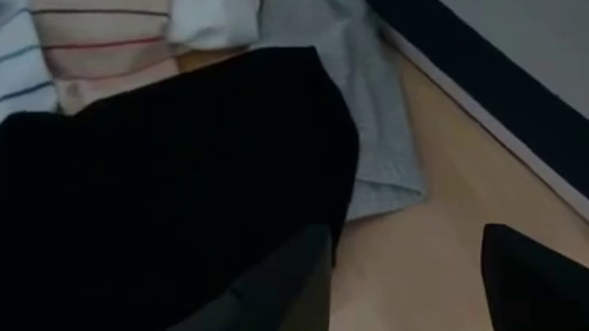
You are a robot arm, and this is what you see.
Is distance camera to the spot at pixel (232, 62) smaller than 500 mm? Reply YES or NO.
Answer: YES
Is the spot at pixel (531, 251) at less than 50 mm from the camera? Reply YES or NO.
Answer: NO
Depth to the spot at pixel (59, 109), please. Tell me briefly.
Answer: I'd estimate 280 mm.
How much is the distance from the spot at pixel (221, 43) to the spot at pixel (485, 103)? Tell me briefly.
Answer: I get 160 mm.
